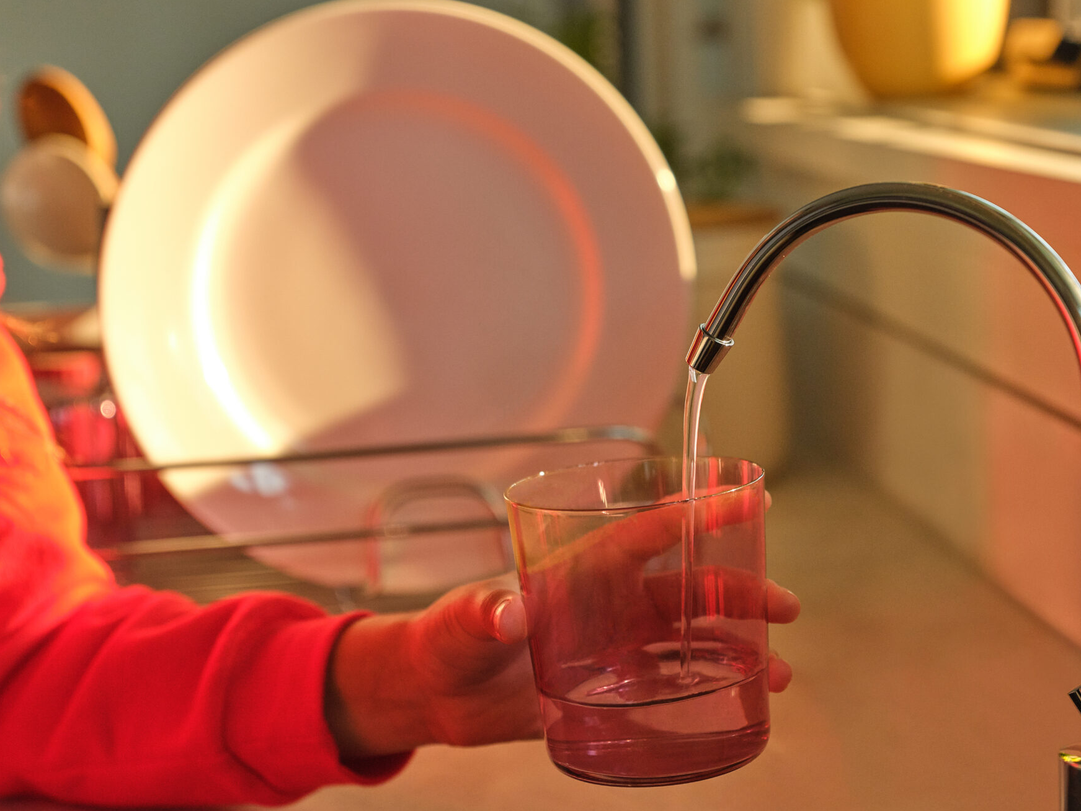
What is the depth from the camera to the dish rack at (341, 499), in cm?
96.6
